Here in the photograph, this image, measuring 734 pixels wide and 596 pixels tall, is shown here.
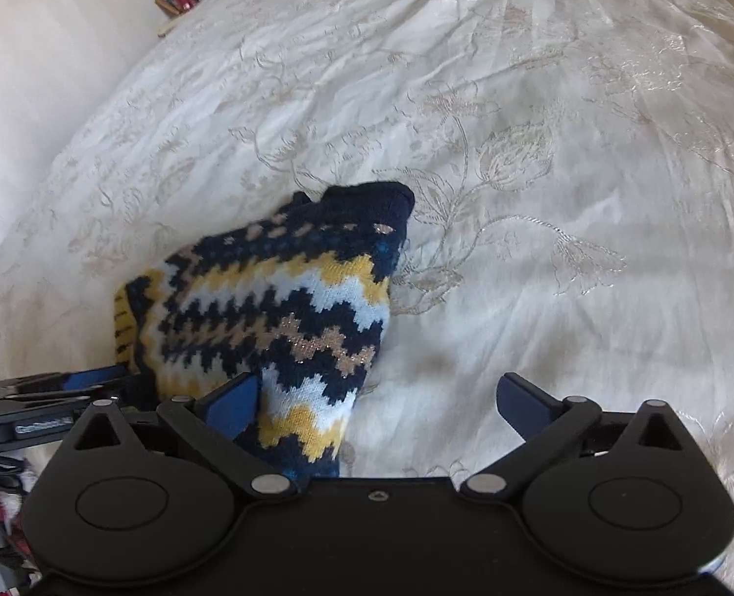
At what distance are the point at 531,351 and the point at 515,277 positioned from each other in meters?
0.038

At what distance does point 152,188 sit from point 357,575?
1.359 feet

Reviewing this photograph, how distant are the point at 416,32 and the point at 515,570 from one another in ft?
1.362

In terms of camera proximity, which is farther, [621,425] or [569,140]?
[569,140]

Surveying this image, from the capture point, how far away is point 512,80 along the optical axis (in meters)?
0.227

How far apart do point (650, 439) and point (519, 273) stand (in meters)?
0.115

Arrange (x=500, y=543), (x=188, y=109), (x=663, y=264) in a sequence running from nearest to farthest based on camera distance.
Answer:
(x=500, y=543), (x=663, y=264), (x=188, y=109)

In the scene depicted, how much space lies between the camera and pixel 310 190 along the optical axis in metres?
0.247

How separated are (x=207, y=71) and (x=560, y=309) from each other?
56.9 cm

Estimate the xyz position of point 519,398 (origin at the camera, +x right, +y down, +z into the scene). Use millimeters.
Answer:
(48, 32, 106)

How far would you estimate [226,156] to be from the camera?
1.006 feet

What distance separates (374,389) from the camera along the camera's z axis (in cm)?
17.2

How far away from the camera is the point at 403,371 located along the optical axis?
0.561 ft

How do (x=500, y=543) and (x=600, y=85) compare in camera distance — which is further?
(x=600, y=85)

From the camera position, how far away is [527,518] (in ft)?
0.149

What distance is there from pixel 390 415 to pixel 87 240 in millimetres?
438

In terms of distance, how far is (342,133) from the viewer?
0.260m

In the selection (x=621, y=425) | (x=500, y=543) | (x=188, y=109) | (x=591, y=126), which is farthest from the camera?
(x=188, y=109)

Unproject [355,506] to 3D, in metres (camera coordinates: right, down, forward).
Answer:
(-0.002, 0.034, 0.053)

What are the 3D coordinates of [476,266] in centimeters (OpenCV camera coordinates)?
(5.6, -1.6, 18.0)

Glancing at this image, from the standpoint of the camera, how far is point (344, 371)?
0.159 m

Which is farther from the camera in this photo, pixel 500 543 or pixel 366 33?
pixel 366 33

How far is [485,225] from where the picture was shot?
0.189 metres
